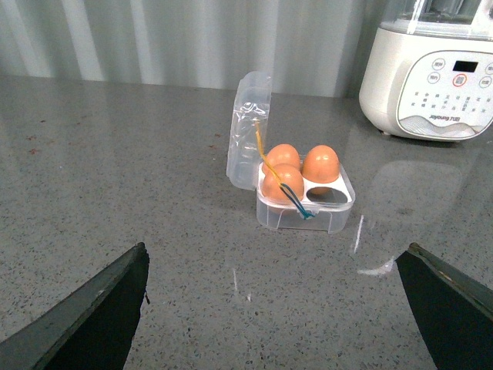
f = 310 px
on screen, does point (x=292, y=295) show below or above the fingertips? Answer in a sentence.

In the shot, point (x=292, y=295) is below the fingertips.

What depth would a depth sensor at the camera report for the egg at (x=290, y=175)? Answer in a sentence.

The distance from the camera to the egg at (x=290, y=175) comes out to 12 inches.

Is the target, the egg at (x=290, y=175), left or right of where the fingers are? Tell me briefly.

The egg at (x=290, y=175) is positioned to the gripper's right.

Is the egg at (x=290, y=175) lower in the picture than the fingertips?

No.

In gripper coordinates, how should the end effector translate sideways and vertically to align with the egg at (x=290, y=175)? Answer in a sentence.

It's 1 inch right and 3 inches down in the gripper's frame.

